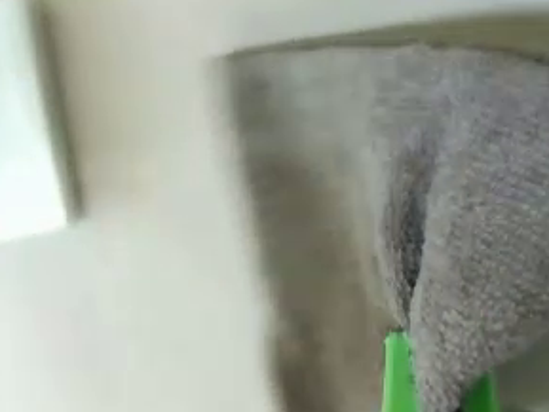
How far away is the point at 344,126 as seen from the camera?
0.203 metres

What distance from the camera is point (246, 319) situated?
259mm

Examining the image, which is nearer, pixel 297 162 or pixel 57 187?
pixel 297 162

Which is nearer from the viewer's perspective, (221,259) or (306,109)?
(306,109)

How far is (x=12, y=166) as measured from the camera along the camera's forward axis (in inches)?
10.67

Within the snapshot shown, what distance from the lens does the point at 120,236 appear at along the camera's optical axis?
28.8 cm

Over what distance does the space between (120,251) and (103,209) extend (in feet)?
0.063

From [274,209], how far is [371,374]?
0.064m

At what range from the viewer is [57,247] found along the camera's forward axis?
31.9 cm

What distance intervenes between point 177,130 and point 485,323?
0.154 meters

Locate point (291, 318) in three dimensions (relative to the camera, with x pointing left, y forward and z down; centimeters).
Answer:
(-0.6, 23.9, 3.9)

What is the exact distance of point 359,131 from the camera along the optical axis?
0.200 meters

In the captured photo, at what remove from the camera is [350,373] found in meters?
0.230

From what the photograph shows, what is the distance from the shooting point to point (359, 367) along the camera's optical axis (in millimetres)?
228

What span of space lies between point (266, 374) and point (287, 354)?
22mm

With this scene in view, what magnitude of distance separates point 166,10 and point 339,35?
0.229 feet

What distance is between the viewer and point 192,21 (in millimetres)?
231

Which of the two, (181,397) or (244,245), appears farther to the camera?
(181,397)

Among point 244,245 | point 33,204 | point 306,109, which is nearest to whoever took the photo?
point 306,109

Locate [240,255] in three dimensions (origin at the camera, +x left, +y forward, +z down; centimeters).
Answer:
(1.2, 25.1, 1.8)

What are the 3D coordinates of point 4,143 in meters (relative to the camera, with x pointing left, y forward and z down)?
(0.110, 0.268, -0.025)

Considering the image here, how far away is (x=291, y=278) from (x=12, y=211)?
12.4cm

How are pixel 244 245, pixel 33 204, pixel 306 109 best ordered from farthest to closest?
pixel 33 204, pixel 244 245, pixel 306 109
